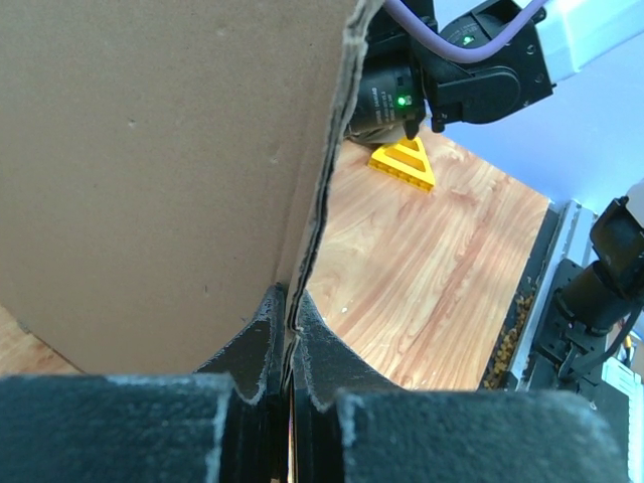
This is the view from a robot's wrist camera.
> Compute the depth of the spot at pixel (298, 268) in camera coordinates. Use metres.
0.129 metres
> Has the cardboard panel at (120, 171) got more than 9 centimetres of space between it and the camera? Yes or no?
Yes
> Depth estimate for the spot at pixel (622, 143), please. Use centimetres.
70.1 centimetres
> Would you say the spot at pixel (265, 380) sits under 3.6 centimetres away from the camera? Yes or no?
No
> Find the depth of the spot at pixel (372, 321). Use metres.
0.415 metres
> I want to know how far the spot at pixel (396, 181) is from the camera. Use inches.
24.1 inches
